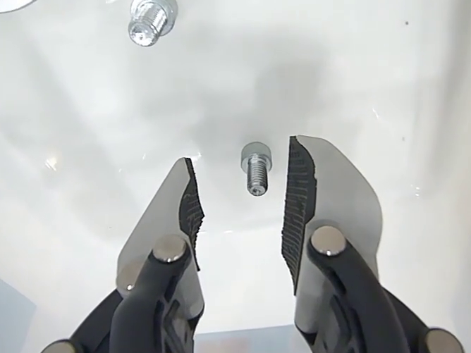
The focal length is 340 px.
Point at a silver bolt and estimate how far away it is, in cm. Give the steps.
Position in the image: (154, 9)
Edges: (134, 0), (167, 32)
Apparent size = sqrt((167 - 134)^2 + (32 - 0)^2) = 46 px
Physical size: about 1.3 cm
Depth = focal length * physical size / apparent size = 340 * 1.3 / 46 = 9.6 cm
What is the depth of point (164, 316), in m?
0.072
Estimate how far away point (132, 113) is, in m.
0.127
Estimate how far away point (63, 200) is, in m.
0.159
